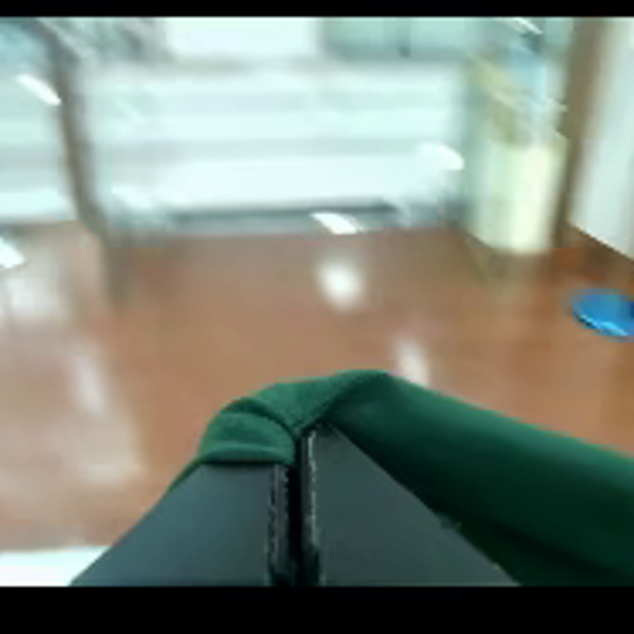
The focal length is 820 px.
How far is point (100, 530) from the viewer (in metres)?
0.92

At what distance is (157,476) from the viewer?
991 mm

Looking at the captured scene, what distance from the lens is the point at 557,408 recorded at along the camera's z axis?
111.7 cm

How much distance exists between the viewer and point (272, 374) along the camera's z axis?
1.17m

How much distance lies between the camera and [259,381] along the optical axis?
115.6cm
